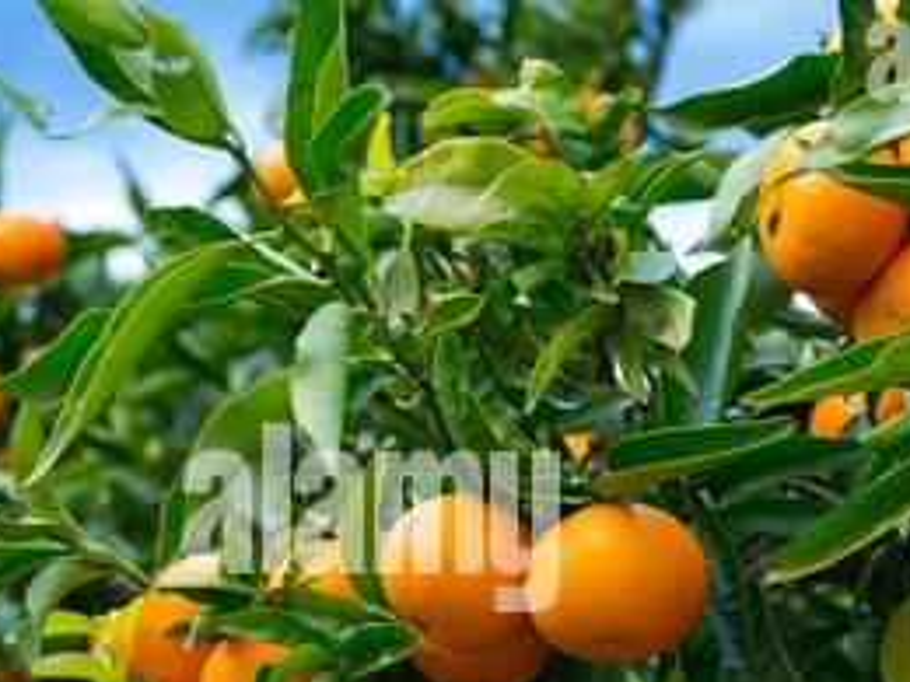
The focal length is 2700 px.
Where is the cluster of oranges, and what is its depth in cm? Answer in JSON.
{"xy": [463, 648], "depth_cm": 95.6}
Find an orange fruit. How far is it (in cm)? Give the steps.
Pixel: (617, 585)
Edge pixels: (530, 596), (708, 571)
Span in pixels = sqrt((708 - 530)^2 + (596 - 571)^2) = 180 px
True span: about 6.1 cm
Distance from the camera = focal length * true span / span in pixels = 2700 * 6.1 / 180 = 91.5 cm
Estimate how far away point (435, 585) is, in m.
0.925
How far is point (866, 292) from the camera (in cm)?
97.4
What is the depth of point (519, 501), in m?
0.964
